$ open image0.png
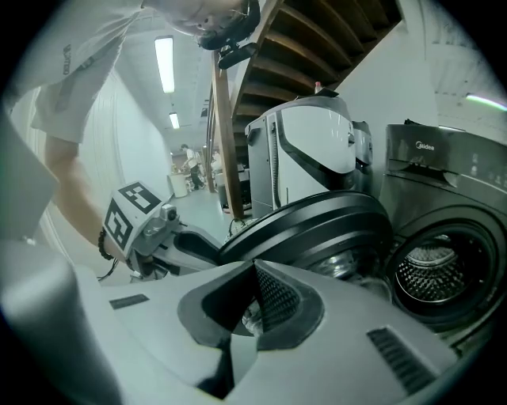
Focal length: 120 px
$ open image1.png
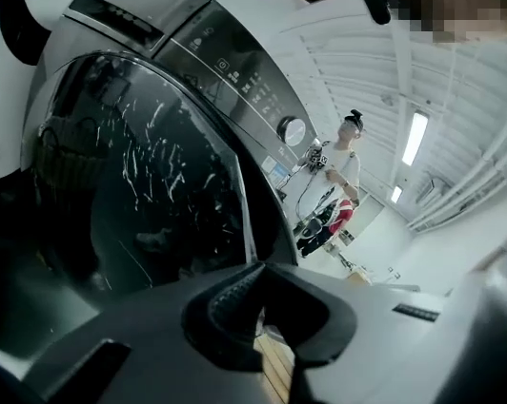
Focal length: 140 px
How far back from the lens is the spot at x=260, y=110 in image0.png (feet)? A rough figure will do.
The picture puts the spot at x=260, y=110 in image0.png at a depth of 4 feet.
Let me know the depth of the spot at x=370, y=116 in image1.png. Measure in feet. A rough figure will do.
The camera's distance to the spot at x=370, y=116 in image1.png comes out to 6 feet.
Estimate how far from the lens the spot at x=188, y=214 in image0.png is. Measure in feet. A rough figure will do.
The camera sees the spot at x=188, y=214 in image0.png at a depth of 6 feet.
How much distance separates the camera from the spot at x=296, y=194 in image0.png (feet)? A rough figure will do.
The spot at x=296, y=194 in image0.png lies at roughly 2 feet from the camera.
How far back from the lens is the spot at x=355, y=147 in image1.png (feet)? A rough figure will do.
The depth of the spot at x=355, y=147 in image1.png is 10 feet.
